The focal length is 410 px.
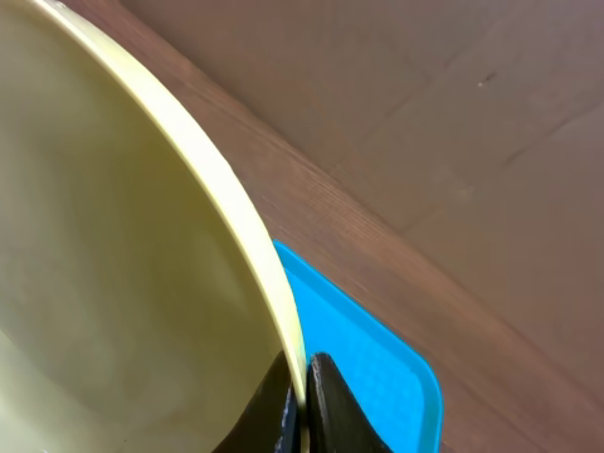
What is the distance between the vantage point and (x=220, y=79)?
0.553 metres

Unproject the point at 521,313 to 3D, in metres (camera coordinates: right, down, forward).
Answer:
(0.350, 0.139, 0.647)

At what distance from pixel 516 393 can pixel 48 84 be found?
0.679 meters

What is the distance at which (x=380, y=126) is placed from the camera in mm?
524

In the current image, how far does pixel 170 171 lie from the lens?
0.096 m

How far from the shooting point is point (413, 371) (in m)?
0.486

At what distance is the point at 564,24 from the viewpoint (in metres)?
0.395

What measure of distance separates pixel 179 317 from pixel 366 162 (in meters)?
0.477

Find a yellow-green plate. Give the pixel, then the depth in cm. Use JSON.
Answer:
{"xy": [68, 252], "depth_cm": 12.8}

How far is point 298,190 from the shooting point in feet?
1.762

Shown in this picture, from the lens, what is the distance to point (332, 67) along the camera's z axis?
495mm

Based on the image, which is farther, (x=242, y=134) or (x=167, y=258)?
(x=242, y=134)

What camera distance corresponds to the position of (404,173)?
0.555 metres

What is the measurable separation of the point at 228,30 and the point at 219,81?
0.069 metres

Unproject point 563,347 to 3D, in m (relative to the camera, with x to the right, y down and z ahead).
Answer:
(0.428, 0.199, 0.663)

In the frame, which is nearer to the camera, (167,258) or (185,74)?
(167,258)

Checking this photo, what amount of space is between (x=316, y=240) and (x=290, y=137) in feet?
0.531

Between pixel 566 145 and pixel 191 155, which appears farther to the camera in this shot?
pixel 566 145
